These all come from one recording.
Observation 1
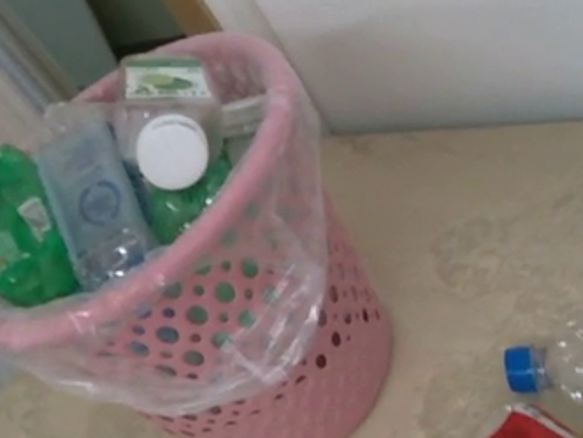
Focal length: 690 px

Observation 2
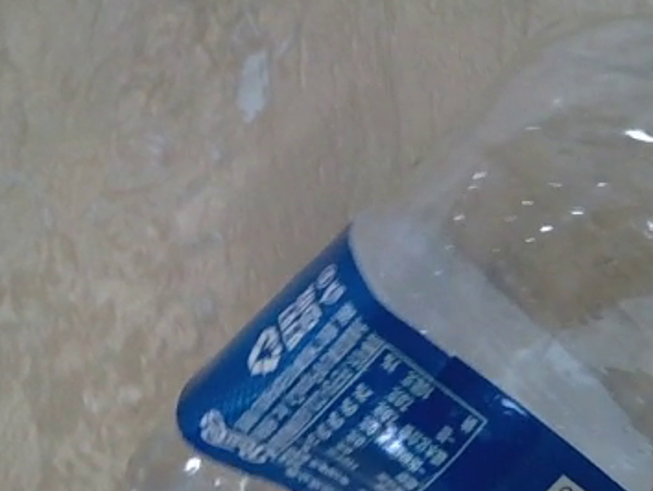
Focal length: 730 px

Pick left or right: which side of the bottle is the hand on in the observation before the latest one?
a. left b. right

b.

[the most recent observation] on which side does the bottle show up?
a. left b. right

b.

